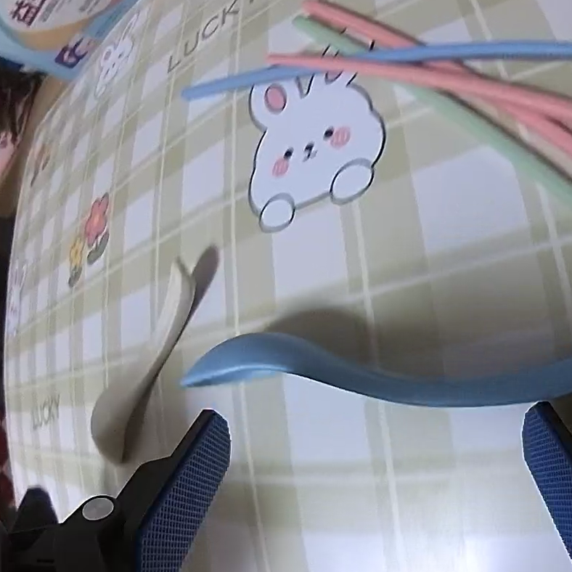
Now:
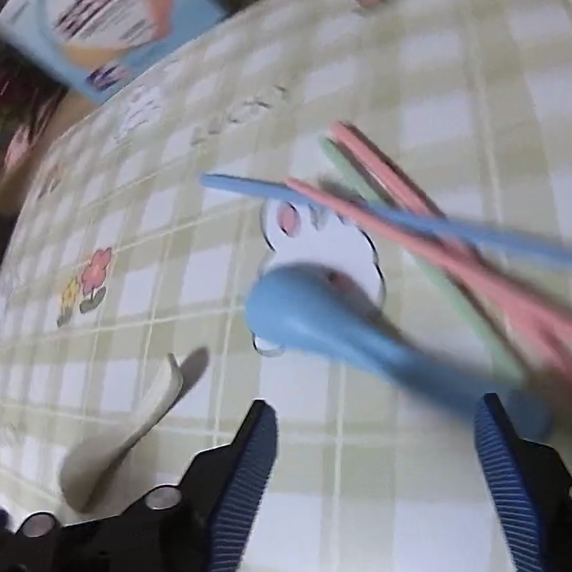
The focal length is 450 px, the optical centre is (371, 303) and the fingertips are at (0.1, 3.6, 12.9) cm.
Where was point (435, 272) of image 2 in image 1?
[433, 95]
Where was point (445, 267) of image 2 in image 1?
[441, 88]
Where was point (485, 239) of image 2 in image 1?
[479, 56]
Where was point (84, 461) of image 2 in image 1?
[110, 409]
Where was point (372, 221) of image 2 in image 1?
[359, 65]
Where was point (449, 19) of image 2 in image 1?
out of view
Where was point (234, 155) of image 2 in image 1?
[211, 64]
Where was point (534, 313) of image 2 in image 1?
[546, 111]
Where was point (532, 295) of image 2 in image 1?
[539, 94]
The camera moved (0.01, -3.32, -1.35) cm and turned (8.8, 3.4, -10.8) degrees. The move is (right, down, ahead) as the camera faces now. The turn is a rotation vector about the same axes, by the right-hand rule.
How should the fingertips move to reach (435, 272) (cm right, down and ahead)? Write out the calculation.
Same point in image 1: (433, 95)
Lens distortion: too large to triangulate
Depth ≈ 17.3 cm
Right of the camera = (x - centre x) × depth / focal length = (435 - 371) × 17.3 / 450 = 2.5 cm
Down from the camera = (y - centre y) × depth / focal length = (272 - 303) × 17.3 / 450 = -1.2 cm
Offset = (right, down, depth) - fingertips = (2.5, -1.2, 17.3) - (0.1, 3.6, 12.9) = (2.4, -4.8, 4.4) cm
Between the fingers? no
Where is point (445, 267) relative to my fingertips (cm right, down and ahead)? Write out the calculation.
Same point in image 1: (441, 88)
Lens distortion: too large to triangulate
Depth ≈ 16.6 cm
Right of the camera = (x - centre x) × depth / focal length = (445 - 371) × 16.6 / 450 = 2.7 cm
Down from the camera = (y - centre y) × depth / focal length = (267 - 303) × 16.6 / 450 = -1.3 cm
Offset = (right, down, depth) - fingertips = (2.7, -1.3, 16.6) - (0.1, 3.6, 12.9) = (2.6, -4.9, 3.7) cm
Between the fingers? no
